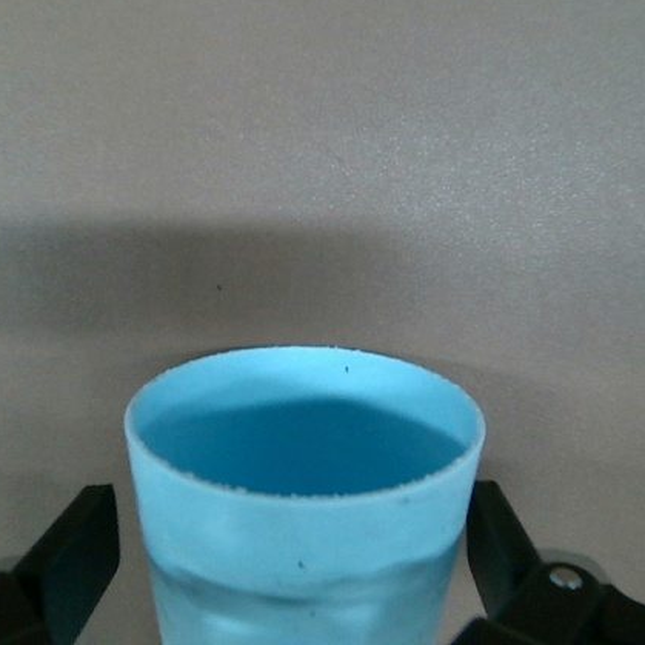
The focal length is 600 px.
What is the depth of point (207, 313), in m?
0.16
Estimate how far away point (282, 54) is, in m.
0.15
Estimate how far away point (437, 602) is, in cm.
12.4
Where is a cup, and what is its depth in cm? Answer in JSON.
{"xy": [305, 474], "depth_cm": 16.3}
